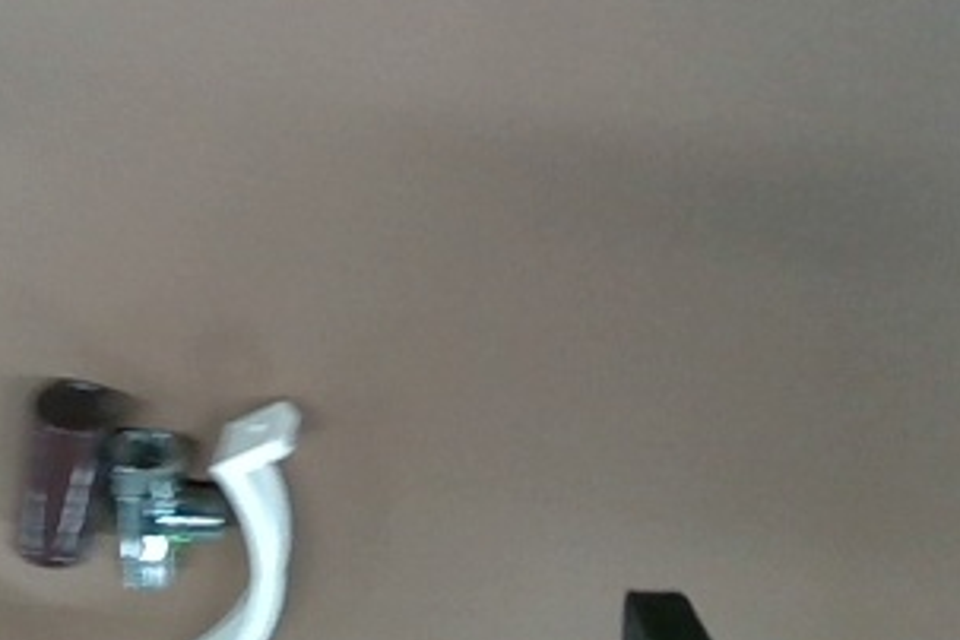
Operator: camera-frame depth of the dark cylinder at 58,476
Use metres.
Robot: About 0.412 m.
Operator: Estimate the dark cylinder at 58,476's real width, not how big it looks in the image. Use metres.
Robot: About 0.029 m.
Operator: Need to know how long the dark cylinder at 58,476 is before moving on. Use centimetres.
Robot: About 6.5 cm.
